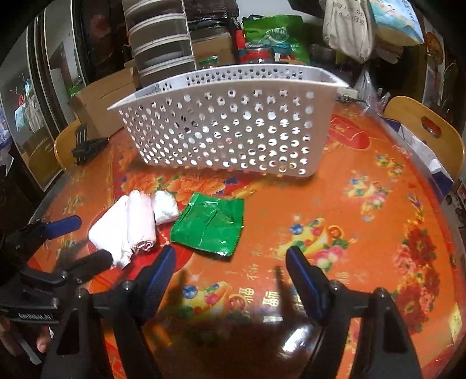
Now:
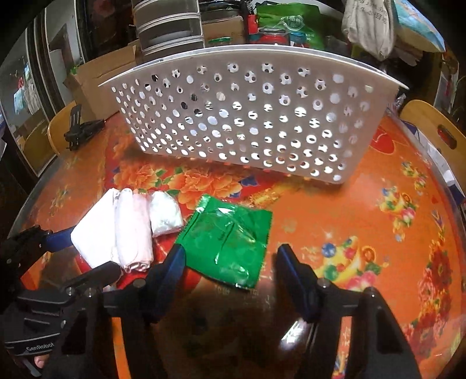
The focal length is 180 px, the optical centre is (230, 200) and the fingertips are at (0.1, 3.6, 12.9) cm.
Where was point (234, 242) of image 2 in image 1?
[216, 223]
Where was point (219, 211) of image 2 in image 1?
[206, 203]
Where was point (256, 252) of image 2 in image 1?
[233, 230]
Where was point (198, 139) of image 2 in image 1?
[189, 151]
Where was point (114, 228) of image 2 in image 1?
[127, 225]
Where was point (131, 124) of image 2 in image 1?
[135, 141]
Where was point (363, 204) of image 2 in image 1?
[331, 192]
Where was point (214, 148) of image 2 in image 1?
[202, 157]
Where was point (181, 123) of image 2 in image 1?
[176, 139]
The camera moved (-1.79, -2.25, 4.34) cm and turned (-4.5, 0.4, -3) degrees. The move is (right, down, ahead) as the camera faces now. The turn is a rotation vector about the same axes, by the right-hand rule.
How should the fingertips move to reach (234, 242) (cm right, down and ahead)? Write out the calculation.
Match in image 1: (216, 223)
Lens distortion: small
With the camera's turn undone = (216, 223) rotated by (4.5, -0.4, 3) degrees = (214, 208)
Parallax in y = 208 - 242 = -34 px
Pixels from centre = 208 - 200 = 8 px
Depth = (focal length * move down - pixels from centre * move ahead) / parallax = (180 * (-2.25) - 8 * 4.34) / (-34) = (-405 - 34.72) / (-34) = -439.72 / (-34) = 12.9 cm
Right of the camera = (x - centre x) * depth / focal length = (234 - 230) * 12.9 / 180 = 0.3 cm
Down from the camera = (y - centre y) * depth / focal length = (242 - 200) * 12.9 / 180 = 3.0 cm
From the fingertips = (right, down, depth) - fingertips = (0.3, 3.0, 12.9) - (0.1, 3.6, 12.9) = (0.2, -0.6, 0.0) cm
If I closed now, would that point be between the fingertips? yes
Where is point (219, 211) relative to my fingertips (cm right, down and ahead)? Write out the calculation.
Match in image 1: (206, 203)
Lens distortion: small
With the camera's turn undone = (206, 203) rotated by (4.5, -0.4, 3) degrees = (205, 188)
Parallax in y = 188 - 211 = -23 px
Pixels from centre = 188 - 200 = -12 px
Depth = (focal length * move down - pixels from centre * move ahead) / parallax = (180 * (-2.25) - (-12) * 4.34) / (-23) = (-405 - (-52.08)) / (-23) = -352.92 / (-23) = 15.3 cm
Right of the camera = (x - centre x) * depth / focal length = (219 - 230) * 15.3 / 180 = -0.9 cm
Down from the camera = (y - centre y) * depth / focal length = (211 - 200) * 15.3 / 180 = 0.9 cm
From the fingertips = (right, down, depth) - fingertips = (-0.9, 0.9, 15.3) - (0.1, 3.6, 12.9) = (-1.0, -2.7, 2.4) cm
If I closed now, would that point be between the fingertips? no
